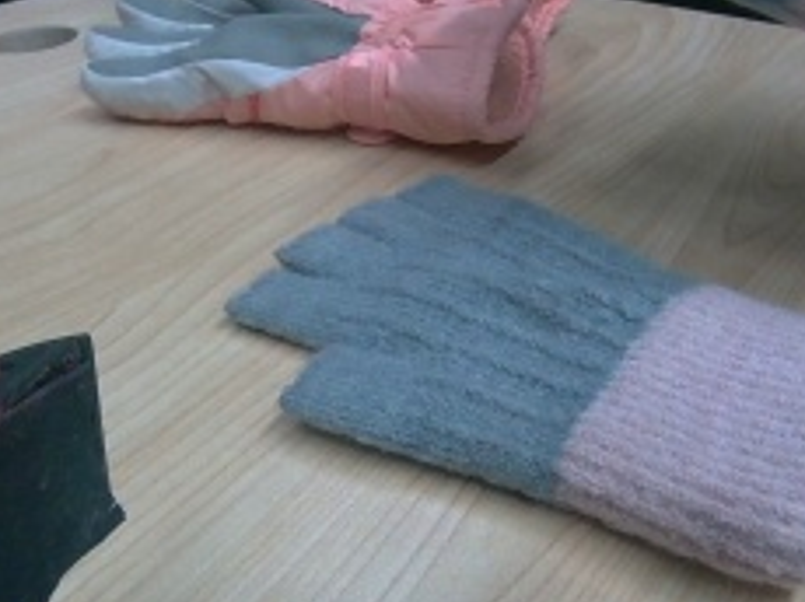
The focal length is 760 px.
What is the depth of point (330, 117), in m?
0.297
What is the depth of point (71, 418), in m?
0.083
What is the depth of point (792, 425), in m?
0.153
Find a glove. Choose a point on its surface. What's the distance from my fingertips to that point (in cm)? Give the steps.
Where the fingertips would meet: pixel (460, 394), depth ≈ 11.4 cm
Glove: pixel (309, 54), depth ≈ 29.7 cm
Forward = object depth - fingertip depth = 29.7 - 11.4 = 18.3 cm
Right of the fingertips ≈ -4.3 cm
Down from the fingertips ≈ -12.1 cm
Distance = √(forward² + right² + down²) = √(18.3² + (-4.3)² + (-12.1)²) = 22.4 cm
